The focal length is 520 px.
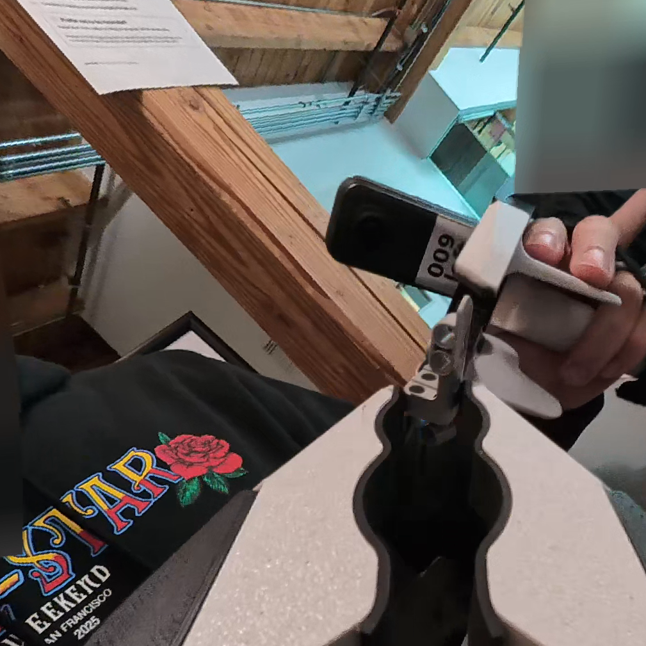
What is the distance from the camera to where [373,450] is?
3.99 inches

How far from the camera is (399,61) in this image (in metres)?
5.261

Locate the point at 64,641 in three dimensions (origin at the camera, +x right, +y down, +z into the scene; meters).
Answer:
(-0.126, 0.161, 0.259)

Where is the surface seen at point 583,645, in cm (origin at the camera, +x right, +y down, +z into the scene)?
(3.3, 4.1, 5.4)

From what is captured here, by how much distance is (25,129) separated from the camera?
356.1 cm

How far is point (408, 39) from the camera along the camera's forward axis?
5.236m

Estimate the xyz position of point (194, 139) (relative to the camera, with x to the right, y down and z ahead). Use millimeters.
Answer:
(-183, -269, 971)

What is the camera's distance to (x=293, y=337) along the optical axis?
974 millimetres

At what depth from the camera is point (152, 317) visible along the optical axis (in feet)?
14.481

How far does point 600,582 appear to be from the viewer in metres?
0.062

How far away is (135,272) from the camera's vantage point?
4.329 m

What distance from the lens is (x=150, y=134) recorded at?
0.981 m
